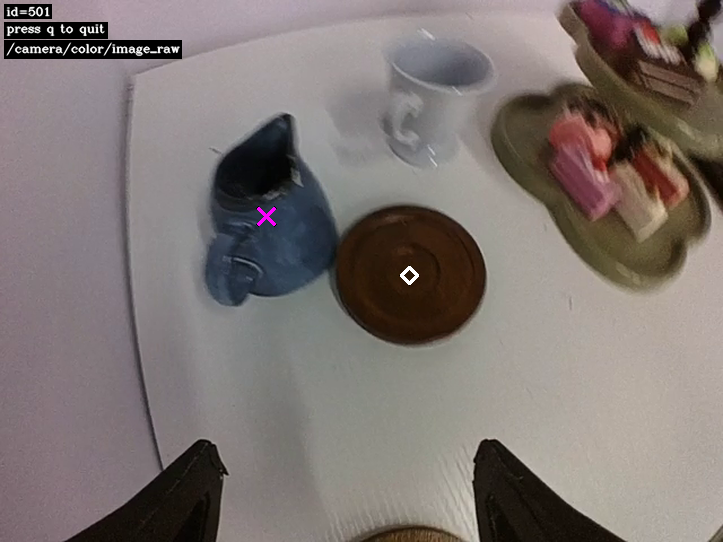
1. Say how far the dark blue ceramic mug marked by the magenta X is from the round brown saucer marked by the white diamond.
About 0.113 meters.
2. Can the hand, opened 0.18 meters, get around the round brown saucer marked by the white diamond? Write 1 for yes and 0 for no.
1
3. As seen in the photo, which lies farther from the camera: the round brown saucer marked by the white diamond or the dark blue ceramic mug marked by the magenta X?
The round brown saucer.
